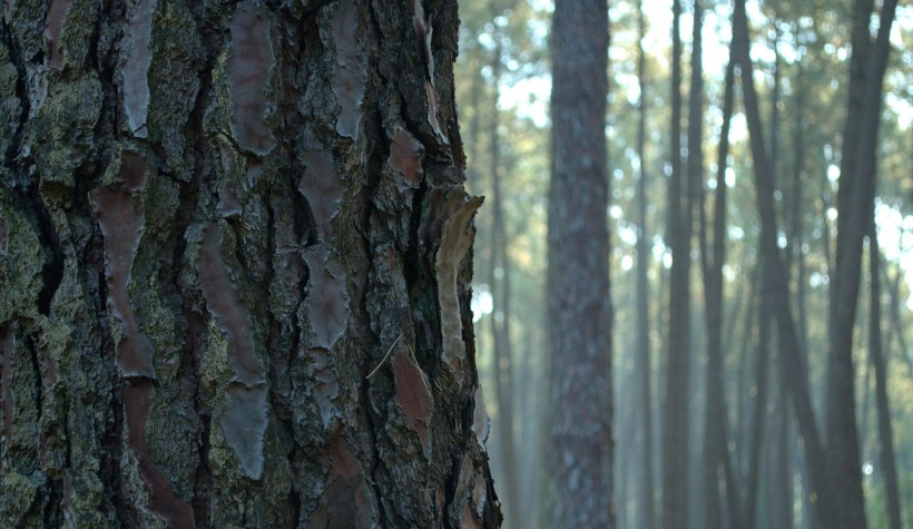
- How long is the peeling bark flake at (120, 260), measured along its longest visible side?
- In the real world, the longest dimension of the peeling bark flake at (120, 260) is about 13.5 cm.
